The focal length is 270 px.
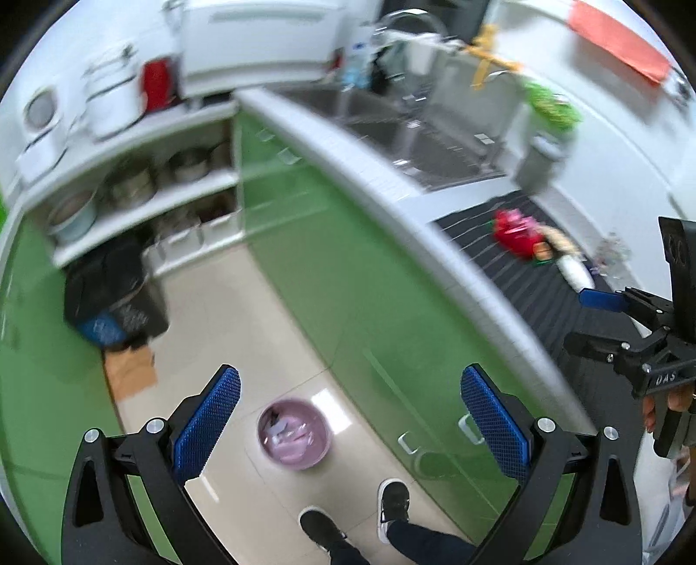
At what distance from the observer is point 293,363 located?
1.041m

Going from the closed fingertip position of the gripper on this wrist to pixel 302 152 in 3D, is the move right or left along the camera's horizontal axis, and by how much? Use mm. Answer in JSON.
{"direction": "left", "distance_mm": 99}

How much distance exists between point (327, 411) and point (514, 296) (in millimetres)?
837

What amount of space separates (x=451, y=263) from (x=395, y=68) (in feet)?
2.625

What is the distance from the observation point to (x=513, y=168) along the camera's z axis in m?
0.615

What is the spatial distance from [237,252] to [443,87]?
120.3cm

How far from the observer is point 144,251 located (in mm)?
913

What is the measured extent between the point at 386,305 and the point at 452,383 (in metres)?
0.192

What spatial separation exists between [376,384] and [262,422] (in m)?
0.344

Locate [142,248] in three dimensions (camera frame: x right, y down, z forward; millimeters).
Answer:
(-939, -205, 924)

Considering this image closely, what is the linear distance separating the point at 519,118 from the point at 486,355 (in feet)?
2.235

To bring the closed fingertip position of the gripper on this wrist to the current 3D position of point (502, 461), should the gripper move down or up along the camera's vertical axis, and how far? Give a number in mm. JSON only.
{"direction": "down", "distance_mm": 21}

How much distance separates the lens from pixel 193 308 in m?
1.075

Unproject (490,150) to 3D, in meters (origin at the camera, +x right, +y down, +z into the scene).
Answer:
(0.368, -0.380, 0.562)

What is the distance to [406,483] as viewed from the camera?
82.7cm

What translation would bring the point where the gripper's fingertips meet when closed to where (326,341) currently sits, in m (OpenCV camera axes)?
(-0.081, 0.124, 0.761)

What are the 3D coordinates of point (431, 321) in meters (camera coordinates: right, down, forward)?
(0.129, 0.044, 0.413)

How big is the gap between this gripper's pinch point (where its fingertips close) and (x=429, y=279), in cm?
27.4

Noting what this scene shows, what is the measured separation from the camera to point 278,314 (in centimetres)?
115.2

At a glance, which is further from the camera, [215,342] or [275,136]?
[215,342]

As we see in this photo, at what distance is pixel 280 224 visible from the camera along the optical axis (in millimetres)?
798

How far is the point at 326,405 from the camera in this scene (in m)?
0.966

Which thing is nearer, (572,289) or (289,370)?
(572,289)

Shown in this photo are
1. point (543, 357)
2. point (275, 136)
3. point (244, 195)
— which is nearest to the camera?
point (543, 357)

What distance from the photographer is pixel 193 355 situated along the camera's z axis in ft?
3.147

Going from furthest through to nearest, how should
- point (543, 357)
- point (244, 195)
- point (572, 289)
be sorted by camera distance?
point (244, 195), point (572, 289), point (543, 357)

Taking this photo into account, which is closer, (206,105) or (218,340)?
(206,105)
